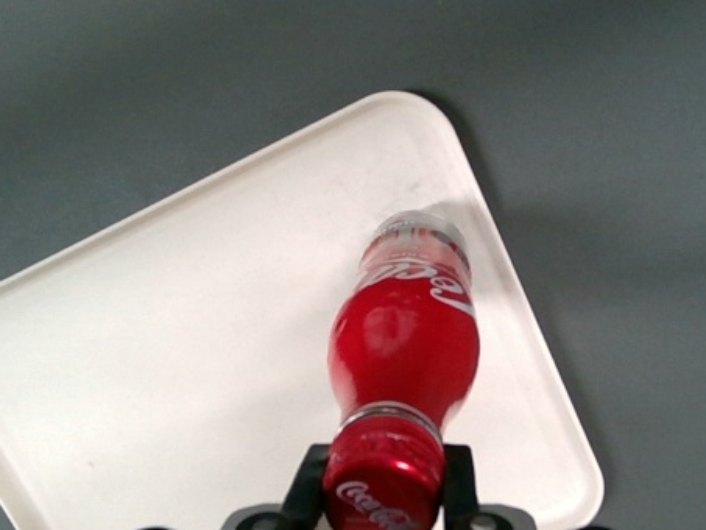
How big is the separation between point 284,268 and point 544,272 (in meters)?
0.14

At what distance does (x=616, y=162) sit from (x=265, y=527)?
0.819 feet

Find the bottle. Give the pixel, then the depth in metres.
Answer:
(404, 334), 0.177 metres

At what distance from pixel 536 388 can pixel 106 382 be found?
0.26 metres

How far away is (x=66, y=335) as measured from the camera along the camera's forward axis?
0.38 m

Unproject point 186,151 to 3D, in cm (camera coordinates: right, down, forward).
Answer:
(-9.0, -6.2, 34.0)

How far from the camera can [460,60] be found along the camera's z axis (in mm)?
294

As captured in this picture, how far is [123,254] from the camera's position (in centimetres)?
36.3

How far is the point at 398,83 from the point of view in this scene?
0.998ft

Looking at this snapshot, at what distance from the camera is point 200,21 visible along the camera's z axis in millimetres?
322

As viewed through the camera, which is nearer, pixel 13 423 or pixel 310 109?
pixel 310 109

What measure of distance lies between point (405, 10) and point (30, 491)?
38.6 centimetres

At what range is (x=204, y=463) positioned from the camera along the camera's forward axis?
0.38 meters

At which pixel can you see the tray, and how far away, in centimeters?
(147, 384), 37.9 centimeters

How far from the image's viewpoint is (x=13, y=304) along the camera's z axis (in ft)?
1.27

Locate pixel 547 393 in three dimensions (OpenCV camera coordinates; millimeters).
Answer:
(107, 71, 320)

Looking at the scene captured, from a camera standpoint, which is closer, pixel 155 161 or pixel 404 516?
pixel 404 516

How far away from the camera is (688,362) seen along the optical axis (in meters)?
0.30

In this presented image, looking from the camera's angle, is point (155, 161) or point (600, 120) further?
point (155, 161)
